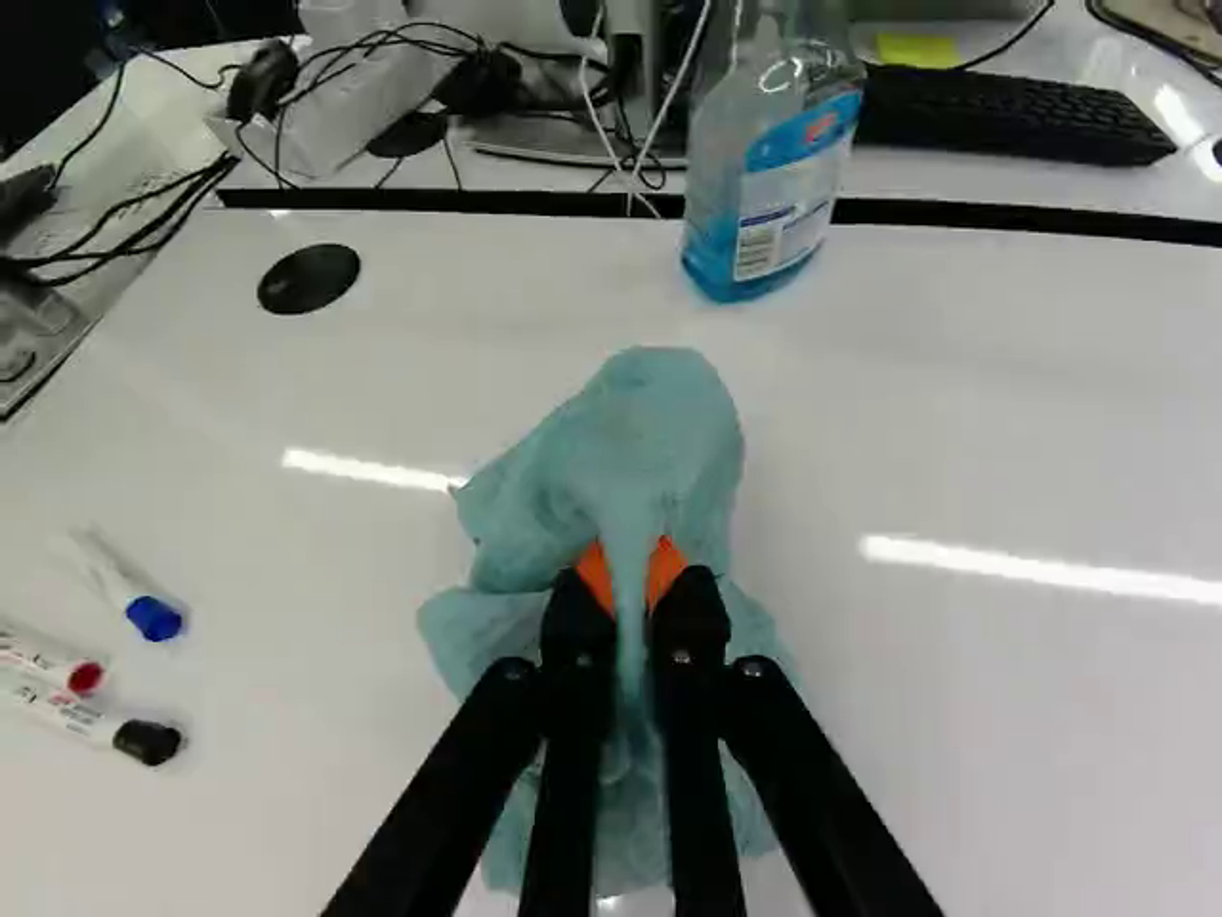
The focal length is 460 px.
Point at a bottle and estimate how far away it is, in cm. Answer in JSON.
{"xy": [783, 75], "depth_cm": 23.5}
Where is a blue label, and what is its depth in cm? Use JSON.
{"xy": [816, 128], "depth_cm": 25.2}
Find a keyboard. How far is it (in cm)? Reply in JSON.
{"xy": [940, 109], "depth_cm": 38.9}
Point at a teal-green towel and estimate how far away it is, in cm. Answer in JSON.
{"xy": [634, 463], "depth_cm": 14.6}
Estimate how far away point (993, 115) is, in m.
0.379
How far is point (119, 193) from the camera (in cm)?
52.8
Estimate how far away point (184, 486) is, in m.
0.301
